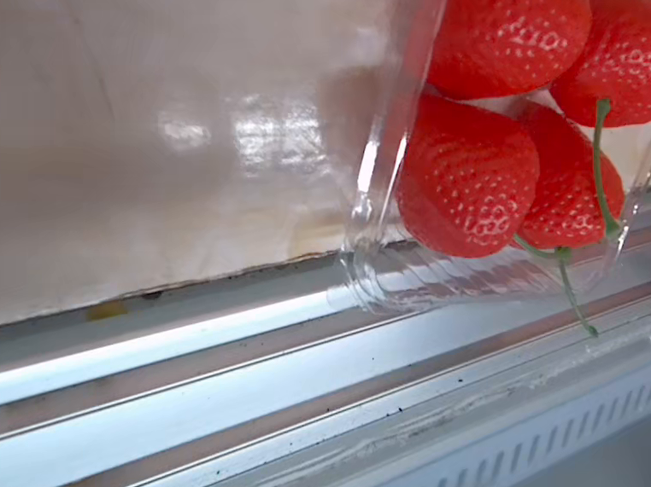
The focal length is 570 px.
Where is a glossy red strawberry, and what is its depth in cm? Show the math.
Location: (466, 188)
Edge pixels: (447, 253), (487, 111)
Apparent span = sqrt((487 - 447)^2 + (253 - 111)^2) = 148 px
True span: about 3.4 cm
Distance = focal length * true span / apparent span = 570 * 3.4 / 148 = 13.1 cm
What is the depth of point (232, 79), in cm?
13.2
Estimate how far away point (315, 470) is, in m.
0.200
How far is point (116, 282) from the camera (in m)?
0.137
